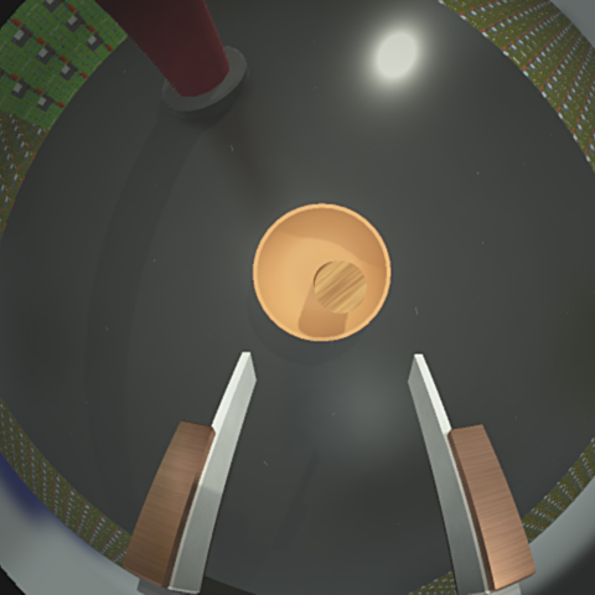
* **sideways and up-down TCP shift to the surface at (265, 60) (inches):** left 2.8, then up 8.8
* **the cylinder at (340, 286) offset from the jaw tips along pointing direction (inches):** 2.6
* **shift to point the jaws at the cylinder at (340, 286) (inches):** right 0.2, then up 0.6
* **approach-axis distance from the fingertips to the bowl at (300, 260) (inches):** 4.3
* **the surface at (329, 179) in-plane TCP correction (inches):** left 0.2, then up 3.4
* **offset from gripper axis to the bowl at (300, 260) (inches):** left 1.1, then up 0.8
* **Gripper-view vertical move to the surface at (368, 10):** up
